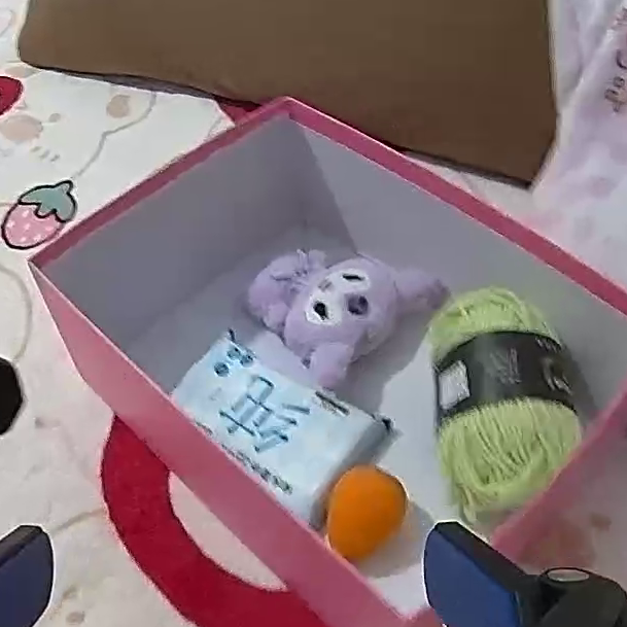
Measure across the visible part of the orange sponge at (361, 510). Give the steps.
Real span ≈ 4.1 cm
Endpoints: (335, 483), (389, 538)
Apparent span = √((389 − 335)² + (538 − 483)²) = 77 px
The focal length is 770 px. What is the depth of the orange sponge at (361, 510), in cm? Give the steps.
Distance from the camera = focal length × real span / apparent span = 770 × 4.1 / 77 = 41.0 cm
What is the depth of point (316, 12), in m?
0.546
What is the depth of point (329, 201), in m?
0.516
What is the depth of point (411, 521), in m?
0.411
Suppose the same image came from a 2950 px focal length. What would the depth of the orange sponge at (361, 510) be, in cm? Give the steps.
Distance from the camera = focal length × real span / apparent span = 2950 × 4.1 / 77 = 157.1 cm
